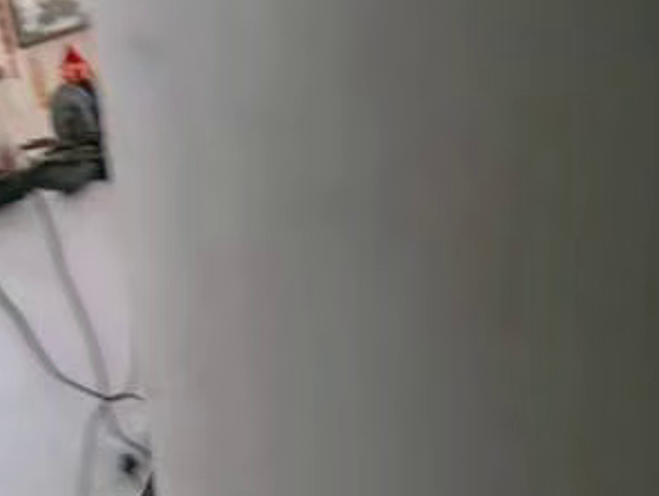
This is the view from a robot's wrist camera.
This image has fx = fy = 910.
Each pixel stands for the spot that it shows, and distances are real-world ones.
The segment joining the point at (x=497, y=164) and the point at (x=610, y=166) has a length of 0.006 m.
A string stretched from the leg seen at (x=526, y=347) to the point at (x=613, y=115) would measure 0.013 m.
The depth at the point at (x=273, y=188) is 0.051 m.
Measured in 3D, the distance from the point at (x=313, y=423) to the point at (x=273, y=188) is 0.014 m.
